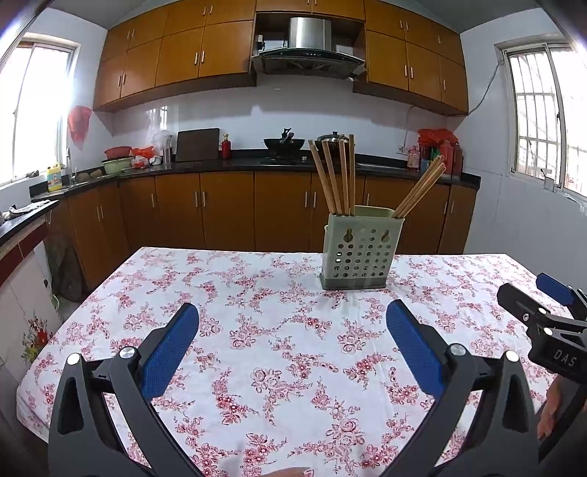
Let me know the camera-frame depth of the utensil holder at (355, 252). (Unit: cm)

37.6 cm or so.

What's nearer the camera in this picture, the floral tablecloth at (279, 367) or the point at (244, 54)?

The floral tablecloth at (279, 367) sits closer.

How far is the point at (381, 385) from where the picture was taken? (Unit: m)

0.211 m, roughly.

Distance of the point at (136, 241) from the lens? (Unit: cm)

That's 155.8 cm.

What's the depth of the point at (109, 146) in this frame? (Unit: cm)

I'd estimate 169.0 cm.

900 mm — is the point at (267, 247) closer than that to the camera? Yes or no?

no

